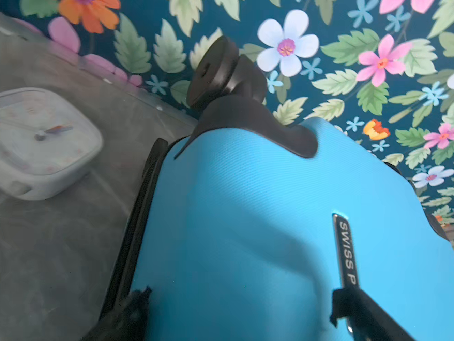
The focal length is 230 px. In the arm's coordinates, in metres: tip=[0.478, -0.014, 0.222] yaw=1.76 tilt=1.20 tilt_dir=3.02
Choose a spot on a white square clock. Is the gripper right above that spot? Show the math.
White square clock: at (21, 134)
Going straight down, the gripper lands at: (248, 305)
Error right in the image ≈ -0.136 m
Error up in the image ≈ 0.138 m
Image right, in the arm's axes = (cos(yaw), sin(yaw)) = (cos(1.76), sin(1.76)) = (-0.188, 0.982)
Image up, in the arm's axes = (-sin(yaw), cos(yaw)) = (-0.982, -0.188)
Move = error right × image right + error up × image up = -0.136 × (-0.188, 0.982) + 0.138 × (-0.982, -0.188) = (-0.110, -0.159) m
Target = tip + move = (0.478, -0.014) + (-0.110, -0.159) = (0.368, -0.173) m
Distance to move = √((-0.110)² + (-0.159)²) = 0.193 m
Lined up (within 0.02 m)? 0.193 ≥ 0.02, so no
